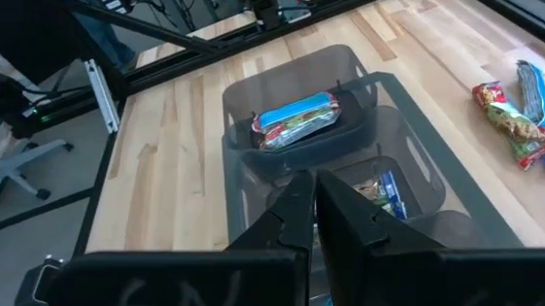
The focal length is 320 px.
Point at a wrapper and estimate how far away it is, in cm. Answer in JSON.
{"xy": [289, 122], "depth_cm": 45.4}
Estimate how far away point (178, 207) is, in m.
0.451
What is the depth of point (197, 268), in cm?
3.4
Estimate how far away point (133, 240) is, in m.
0.436
